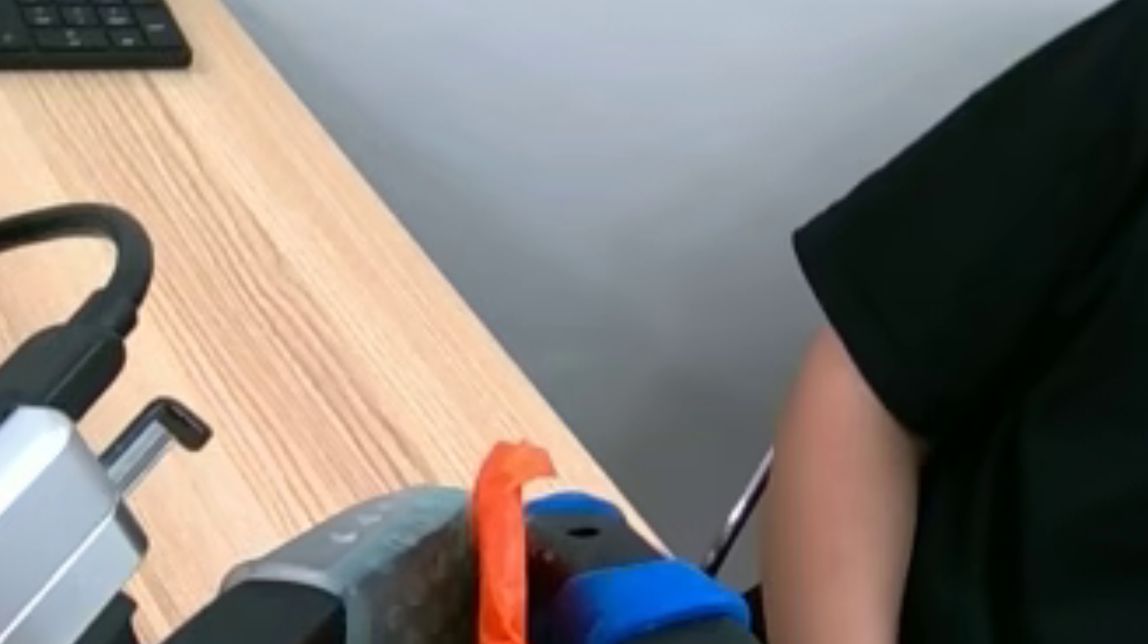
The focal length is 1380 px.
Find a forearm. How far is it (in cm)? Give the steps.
Pixel: (841, 488)
Edge pixels: (765, 577), (905, 582)
Span in the image = √((905 - 765)² + (582 - 577)²) = 140 px
Physical span ≈ 7.5 cm
Distance from the camera = focal length · physical span / span in the image = 1380 · 7.5 / 140 = 73.9 cm
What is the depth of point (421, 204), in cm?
93.6
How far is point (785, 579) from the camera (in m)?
0.74
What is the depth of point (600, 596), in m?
0.10
